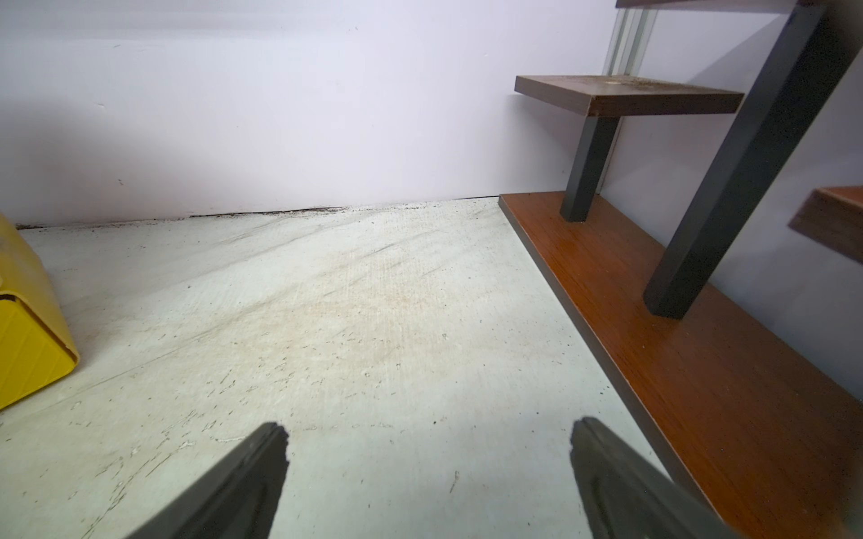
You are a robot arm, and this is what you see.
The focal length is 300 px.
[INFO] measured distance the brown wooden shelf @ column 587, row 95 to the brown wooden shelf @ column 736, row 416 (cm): 23.8
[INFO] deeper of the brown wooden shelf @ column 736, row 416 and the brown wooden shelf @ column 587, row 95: brown wooden shelf @ column 587, row 95
